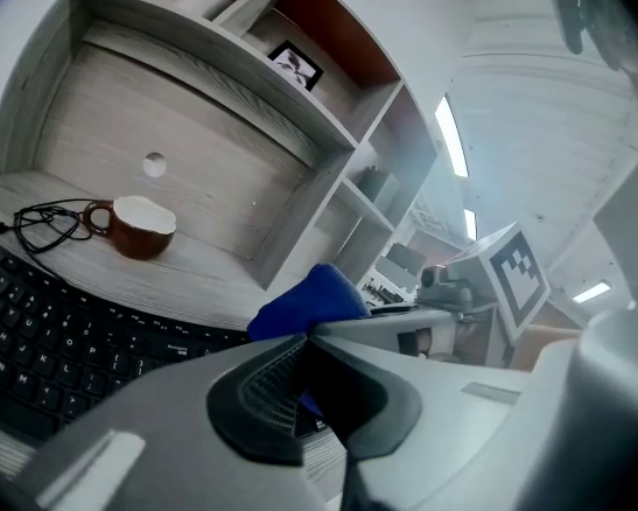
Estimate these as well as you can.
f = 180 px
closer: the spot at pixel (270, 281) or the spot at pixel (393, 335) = spot at pixel (393, 335)
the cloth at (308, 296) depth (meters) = 0.15
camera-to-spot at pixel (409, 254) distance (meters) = 2.60
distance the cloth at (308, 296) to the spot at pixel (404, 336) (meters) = 0.08
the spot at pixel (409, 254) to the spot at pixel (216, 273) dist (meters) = 2.81
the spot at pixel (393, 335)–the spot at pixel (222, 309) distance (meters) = 0.23
